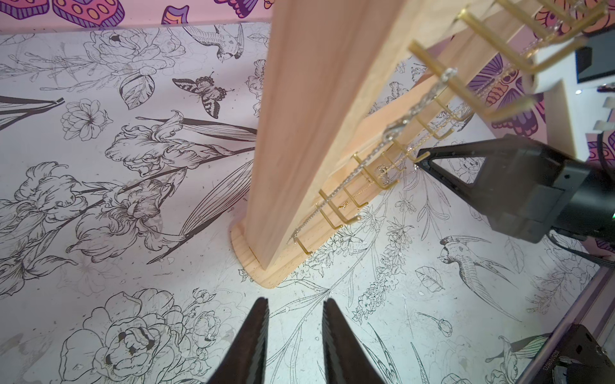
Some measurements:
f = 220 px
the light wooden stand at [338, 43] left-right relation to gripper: right
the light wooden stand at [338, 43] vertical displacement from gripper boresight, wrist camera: up 9.5 centimeters
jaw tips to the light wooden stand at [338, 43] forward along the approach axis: 1.2 centimeters
